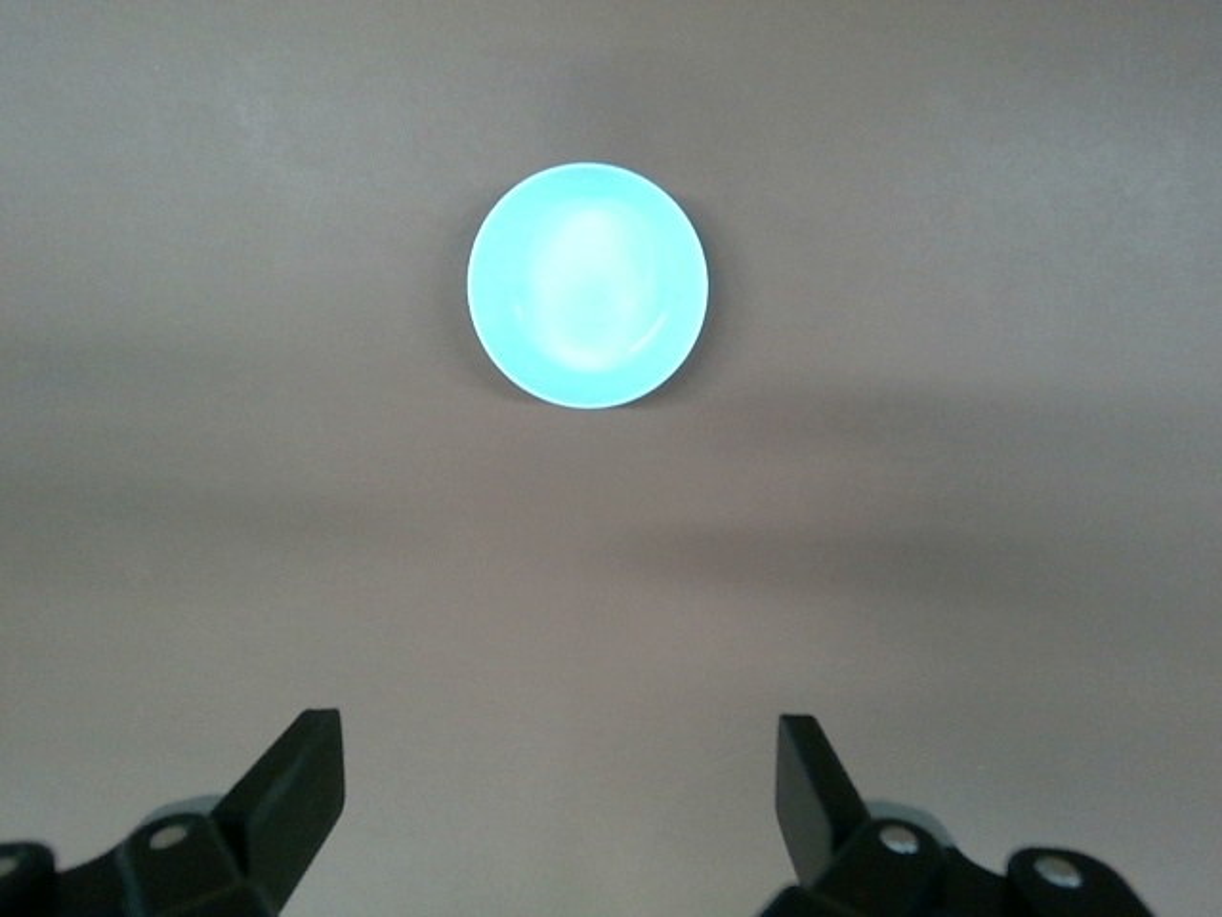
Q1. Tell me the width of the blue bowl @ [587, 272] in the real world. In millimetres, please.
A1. Approximately 122 millimetres.

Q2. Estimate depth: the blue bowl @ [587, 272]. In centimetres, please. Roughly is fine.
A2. The camera is 39 centimetres from the blue bowl @ [587, 272].

